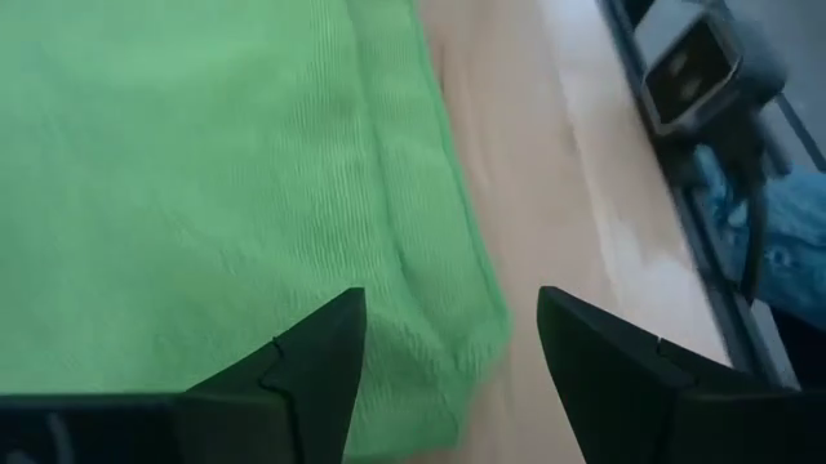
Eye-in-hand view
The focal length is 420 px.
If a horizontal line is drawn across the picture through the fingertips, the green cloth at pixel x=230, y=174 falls above it.
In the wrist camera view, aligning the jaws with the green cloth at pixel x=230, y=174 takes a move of 7.7 cm left and 2.5 cm up.
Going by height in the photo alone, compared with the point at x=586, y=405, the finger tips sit higher.
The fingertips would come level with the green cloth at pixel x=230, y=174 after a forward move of 5.1 cm.
